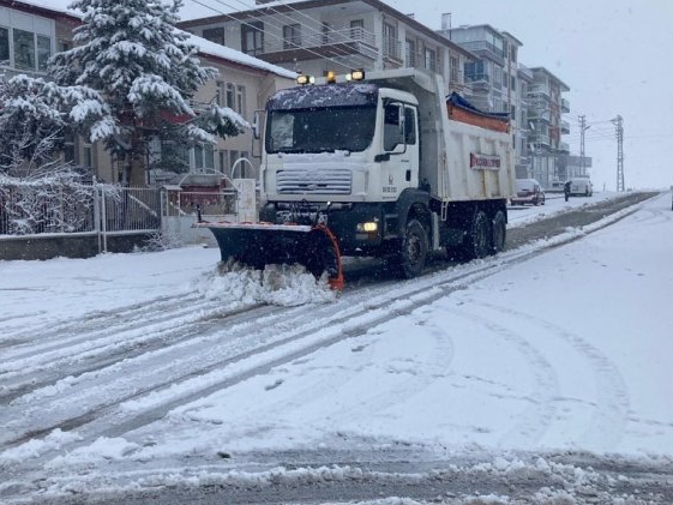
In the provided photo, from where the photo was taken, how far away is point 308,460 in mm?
4623

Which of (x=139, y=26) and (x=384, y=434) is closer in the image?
(x=384, y=434)

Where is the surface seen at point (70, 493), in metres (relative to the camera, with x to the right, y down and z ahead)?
(-1.48, 1.34, 4.12)

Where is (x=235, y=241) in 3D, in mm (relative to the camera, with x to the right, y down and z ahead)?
(-1556, -168, 11438)

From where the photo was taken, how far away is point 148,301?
35.7 ft

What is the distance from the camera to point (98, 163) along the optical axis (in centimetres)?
2575

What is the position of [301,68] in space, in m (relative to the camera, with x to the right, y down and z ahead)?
(-2.09, -11.01, 44.48)

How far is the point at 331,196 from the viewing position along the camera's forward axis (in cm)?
1161

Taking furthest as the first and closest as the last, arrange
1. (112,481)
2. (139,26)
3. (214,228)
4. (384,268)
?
1. (139,26)
2. (384,268)
3. (214,228)
4. (112,481)

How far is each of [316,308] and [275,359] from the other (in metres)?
2.95

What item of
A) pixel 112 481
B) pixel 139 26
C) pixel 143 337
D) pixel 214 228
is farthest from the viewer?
pixel 139 26

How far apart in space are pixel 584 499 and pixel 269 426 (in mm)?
2103

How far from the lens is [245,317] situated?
9431 millimetres

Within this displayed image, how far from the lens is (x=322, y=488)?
4.23 m

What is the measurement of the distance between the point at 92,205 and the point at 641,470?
1562 cm

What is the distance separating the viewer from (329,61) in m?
44.0

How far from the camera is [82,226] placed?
57.8 ft

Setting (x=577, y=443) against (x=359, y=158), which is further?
(x=359, y=158)

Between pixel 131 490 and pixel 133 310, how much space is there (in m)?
6.23

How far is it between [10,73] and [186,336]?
60.7 feet

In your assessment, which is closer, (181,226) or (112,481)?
(112,481)

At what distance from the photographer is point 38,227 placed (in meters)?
16.5

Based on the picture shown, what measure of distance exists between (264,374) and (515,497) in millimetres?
2847
